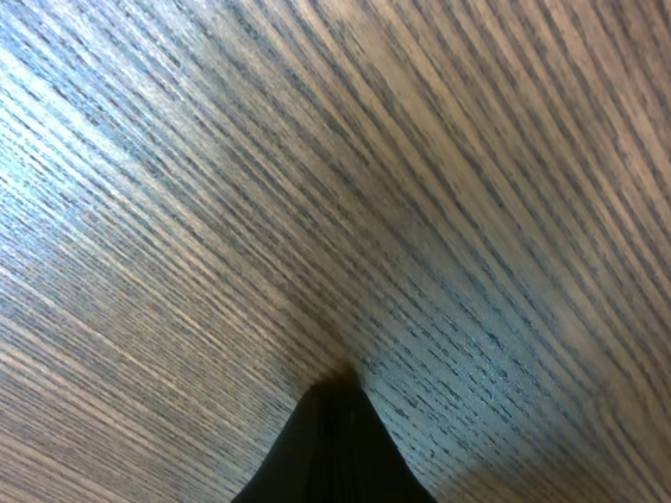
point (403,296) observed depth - 0.086 metres
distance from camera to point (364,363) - 0.092 metres
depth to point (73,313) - 0.086 metres
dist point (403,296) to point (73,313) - 0.063 metres
